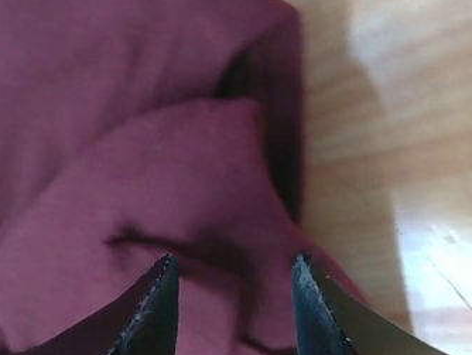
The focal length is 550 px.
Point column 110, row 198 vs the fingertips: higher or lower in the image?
Higher
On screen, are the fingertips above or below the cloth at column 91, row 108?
Below
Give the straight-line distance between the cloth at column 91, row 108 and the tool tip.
Approx. 8.3 centimetres
